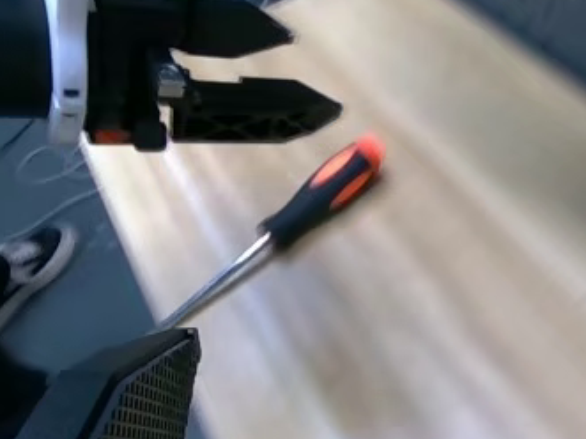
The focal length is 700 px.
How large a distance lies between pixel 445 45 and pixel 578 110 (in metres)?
0.119

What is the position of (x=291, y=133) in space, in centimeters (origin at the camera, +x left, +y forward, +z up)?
(0.0, 34.7, 4.1)

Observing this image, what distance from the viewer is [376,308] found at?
362mm

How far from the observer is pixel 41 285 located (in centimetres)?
148.5

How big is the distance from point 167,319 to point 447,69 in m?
0.251

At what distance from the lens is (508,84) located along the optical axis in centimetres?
45.3

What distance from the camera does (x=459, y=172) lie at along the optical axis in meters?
0.412

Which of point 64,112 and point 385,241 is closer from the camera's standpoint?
point 64,112

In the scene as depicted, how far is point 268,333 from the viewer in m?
0.373

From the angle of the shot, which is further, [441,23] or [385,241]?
[441,23]

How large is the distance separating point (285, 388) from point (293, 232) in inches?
3.85

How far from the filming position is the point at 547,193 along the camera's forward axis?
381 mm

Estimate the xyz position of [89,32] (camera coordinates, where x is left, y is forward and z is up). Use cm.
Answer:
(7.1, 26.0, 6.5)

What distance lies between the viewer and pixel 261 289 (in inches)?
15.53

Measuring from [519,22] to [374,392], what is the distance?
0.936ft

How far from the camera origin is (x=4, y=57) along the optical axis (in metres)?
0.252

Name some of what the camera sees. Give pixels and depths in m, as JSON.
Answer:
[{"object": "screwdriver", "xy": [269, 227], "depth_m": 0.408}]
